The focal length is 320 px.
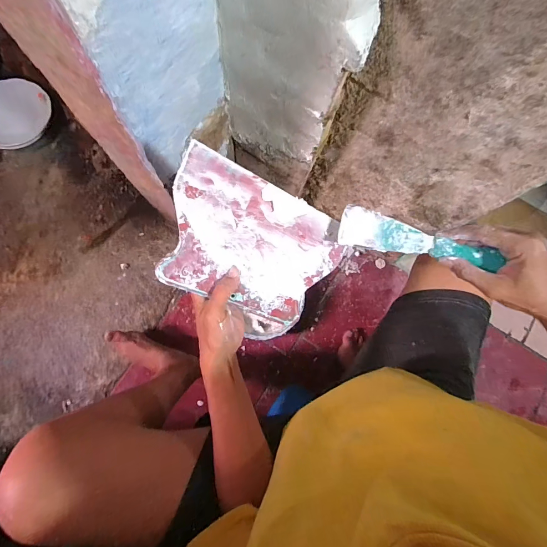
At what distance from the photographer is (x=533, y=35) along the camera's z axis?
0.284 m

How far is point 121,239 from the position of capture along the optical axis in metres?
0.817

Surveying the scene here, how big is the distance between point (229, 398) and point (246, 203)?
22.2 centimetres

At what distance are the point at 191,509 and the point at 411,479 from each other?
25.2cm

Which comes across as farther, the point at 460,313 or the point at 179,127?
the point at 460,313

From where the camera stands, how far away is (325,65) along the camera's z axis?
372mm

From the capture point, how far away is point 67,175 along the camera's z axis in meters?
0.869

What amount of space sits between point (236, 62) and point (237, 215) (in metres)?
0.245

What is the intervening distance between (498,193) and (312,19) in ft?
1.121

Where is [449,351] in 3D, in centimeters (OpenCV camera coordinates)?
(29.3, 13.0, 53.1)

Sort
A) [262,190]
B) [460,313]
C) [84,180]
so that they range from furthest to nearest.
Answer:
1. [84,180]
2. [460,313]
3. [262,190]

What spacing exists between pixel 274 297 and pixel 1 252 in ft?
2.642

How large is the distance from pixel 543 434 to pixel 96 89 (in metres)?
0.537

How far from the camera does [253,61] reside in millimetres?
423

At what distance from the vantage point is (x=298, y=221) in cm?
37.1

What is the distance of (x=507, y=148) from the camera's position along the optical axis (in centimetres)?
38.9

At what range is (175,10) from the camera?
32.1 centimetres

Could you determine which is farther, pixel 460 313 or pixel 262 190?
pixel 460 313

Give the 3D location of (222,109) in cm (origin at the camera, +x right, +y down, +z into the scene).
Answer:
(-8.8, -28.0, 54.5)

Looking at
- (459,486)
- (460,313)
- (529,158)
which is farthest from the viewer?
(460,313)

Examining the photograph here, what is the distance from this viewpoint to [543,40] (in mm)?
283

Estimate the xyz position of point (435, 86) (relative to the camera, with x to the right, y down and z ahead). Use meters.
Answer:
(0.190, -0.220, 0.375)

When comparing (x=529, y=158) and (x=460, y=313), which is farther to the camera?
(x=460, y=313)
